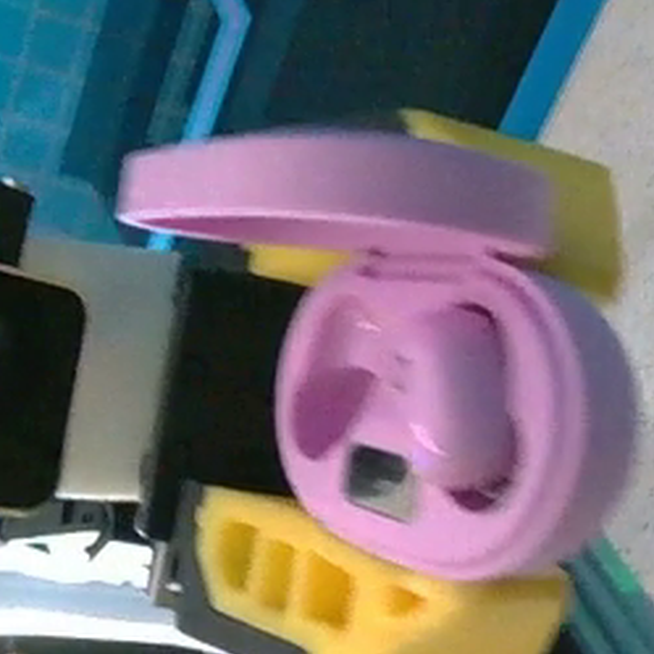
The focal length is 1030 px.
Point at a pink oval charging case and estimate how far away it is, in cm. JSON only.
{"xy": [455, 384], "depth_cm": 11.9}
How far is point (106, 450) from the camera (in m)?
0.207
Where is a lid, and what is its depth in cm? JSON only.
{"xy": [298, 187], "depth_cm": 10.1}
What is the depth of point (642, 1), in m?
0.624
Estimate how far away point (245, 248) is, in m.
0.196
